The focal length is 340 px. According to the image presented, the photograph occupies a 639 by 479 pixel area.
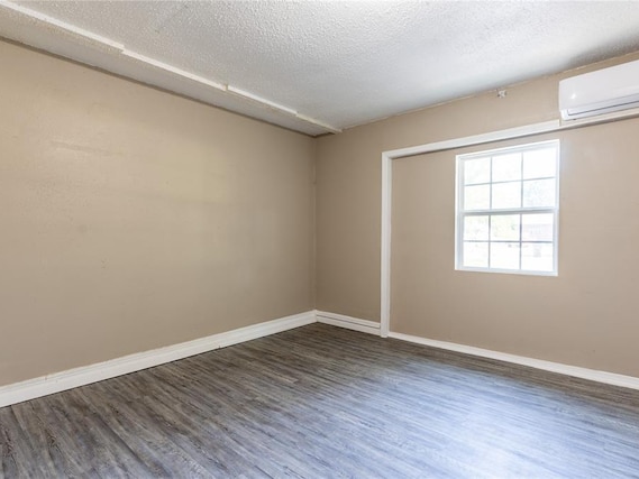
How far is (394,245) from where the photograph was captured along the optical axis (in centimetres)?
414

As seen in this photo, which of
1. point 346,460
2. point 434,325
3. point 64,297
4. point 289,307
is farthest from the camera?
point 289,307

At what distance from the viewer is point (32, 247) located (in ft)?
8.25

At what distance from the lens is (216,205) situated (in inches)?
145

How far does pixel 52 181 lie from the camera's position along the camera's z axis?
260cm

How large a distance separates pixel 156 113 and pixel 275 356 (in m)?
2.65

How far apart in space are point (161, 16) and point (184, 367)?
282 centimetres

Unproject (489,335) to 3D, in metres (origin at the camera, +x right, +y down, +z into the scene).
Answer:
(1.70, 0.97, 3.40)

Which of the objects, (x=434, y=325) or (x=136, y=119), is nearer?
(x=136, y=119)

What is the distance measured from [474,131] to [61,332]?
13.5 feet

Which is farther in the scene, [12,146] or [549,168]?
[549,168]

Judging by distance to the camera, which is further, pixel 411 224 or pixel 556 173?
pixel 411 224

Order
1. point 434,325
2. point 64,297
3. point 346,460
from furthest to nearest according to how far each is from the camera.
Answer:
point 434,325 → point 64,297 → point 346,460

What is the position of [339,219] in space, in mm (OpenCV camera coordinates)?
(274, -277, 4596)

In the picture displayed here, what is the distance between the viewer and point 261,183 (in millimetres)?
4169

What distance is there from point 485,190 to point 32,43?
4.08 metres

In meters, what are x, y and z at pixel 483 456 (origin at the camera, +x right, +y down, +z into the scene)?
(0.92, 1.22, 1.91)

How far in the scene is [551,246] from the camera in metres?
3.10

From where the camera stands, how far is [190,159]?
346 centimetres

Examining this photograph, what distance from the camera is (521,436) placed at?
2.08 m

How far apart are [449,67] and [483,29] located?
514 millimetres

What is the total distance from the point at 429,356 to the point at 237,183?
2.82 meters

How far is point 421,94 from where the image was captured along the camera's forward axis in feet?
11.2
